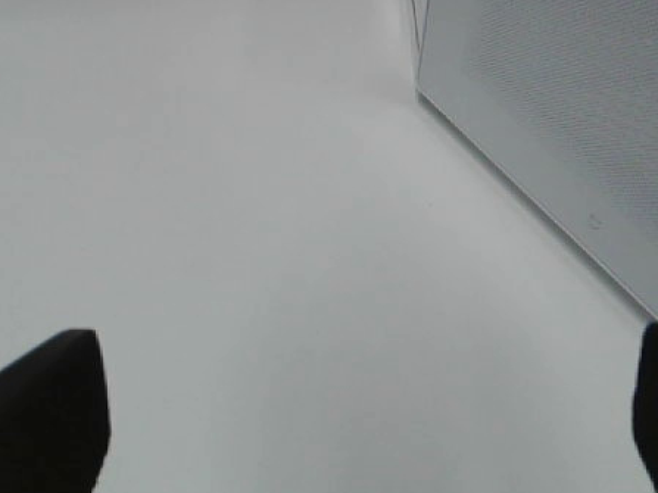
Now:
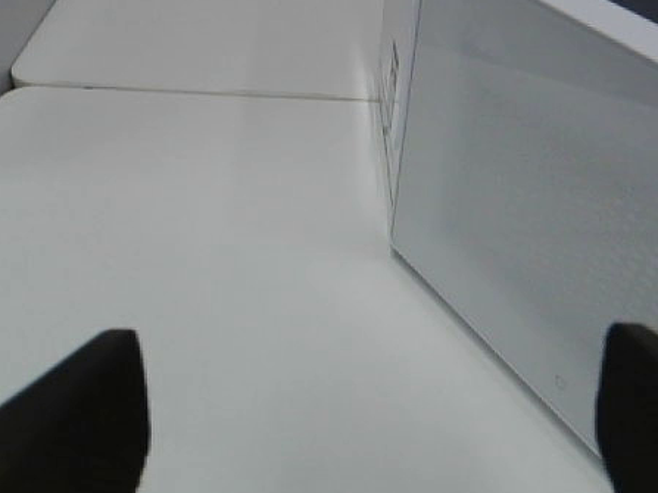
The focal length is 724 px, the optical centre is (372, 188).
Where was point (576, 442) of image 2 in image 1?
[607, 283]
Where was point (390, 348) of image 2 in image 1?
[416, 192]
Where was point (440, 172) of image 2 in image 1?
[472, 4]
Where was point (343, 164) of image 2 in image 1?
[366, 6]
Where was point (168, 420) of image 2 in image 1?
[191, 260]
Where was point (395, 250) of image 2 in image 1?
[421, 94]
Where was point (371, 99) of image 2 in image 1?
out of view
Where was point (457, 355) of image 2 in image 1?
[485, 200]
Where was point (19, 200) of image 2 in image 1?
[27, 44]
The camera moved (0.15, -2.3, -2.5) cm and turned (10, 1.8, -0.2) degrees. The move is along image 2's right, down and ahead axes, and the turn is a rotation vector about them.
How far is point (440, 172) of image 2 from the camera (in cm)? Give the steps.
Same point in image 1: (472, 4)
Lens distortion: small
Corrected for the turn = (472, 4) rotated by (-10, -1.8, 0.2) degrees = (447, 135)
Disparity in y = 135 - 172 = -37 px
Pixels from centre = 135 - 188 = -53 px
Depth = (focal length · move down - pixels from centre · move ahead) / disparity = (724 · (-2.3) - (-53) · (-2.5)) / (-37) = (-1665.2 - 132.5) / (-37) = -1797.7 / (-37) = 48.6 cm
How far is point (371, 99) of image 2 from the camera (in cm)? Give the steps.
Same point in image 1: out of view, so can't triangulate
Estimated depth ≈ 76.0 cm
